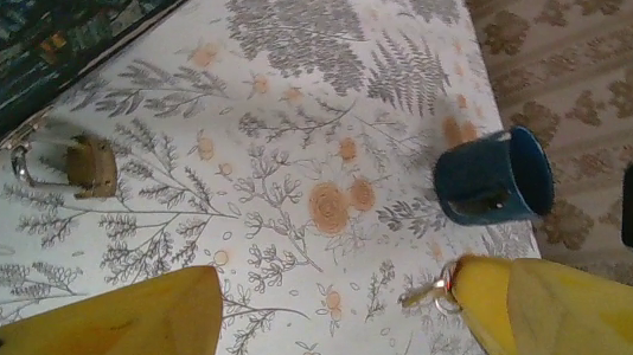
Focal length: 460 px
side shift to align with the little brass padlock: left 12.8 centimeters
the little brass padlock z distance from camera: 21.6 centimeters
